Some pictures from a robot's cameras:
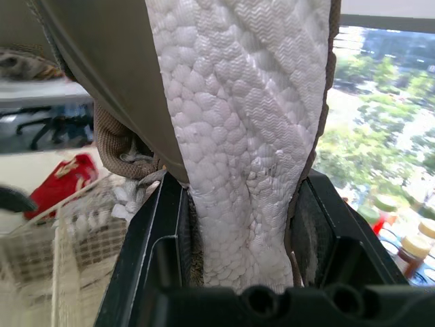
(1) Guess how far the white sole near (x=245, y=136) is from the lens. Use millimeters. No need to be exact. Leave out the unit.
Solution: 64
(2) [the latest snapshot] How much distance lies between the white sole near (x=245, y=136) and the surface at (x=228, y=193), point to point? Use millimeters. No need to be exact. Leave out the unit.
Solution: 16
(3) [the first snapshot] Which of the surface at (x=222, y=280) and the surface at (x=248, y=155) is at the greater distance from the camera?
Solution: surface at (x=222, y=280)
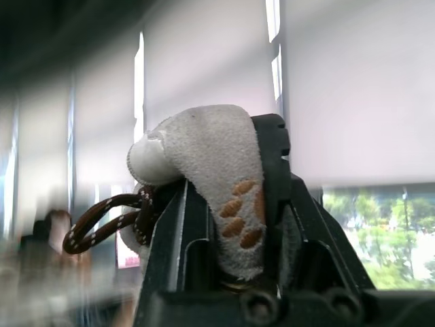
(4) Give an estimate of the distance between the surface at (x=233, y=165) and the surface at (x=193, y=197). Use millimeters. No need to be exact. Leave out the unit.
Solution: 13
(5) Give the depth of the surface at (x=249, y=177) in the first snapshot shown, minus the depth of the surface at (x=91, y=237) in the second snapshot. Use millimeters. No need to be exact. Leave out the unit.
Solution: -28
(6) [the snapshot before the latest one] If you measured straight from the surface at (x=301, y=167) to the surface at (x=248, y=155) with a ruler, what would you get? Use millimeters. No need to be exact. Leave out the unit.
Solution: 15
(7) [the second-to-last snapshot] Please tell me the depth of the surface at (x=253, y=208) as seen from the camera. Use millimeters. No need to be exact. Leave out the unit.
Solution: 76
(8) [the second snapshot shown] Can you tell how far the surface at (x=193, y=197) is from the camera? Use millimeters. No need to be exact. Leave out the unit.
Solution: 69
